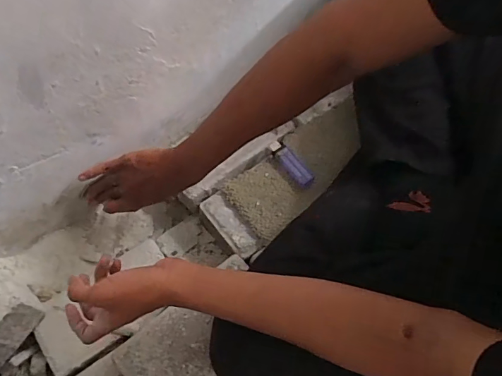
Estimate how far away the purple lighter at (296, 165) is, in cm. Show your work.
Opposite edges: (277, 149), (309, 186)
Physical size ≈ 7.2 cm
Apparent size = √((309 − 277)² + (186 − 149)²) = 49 px
Focal length ≈ 410 px
Depth = focal length × physical size / apparent size = 410 × 7.2 / 49 = 60.2 cm
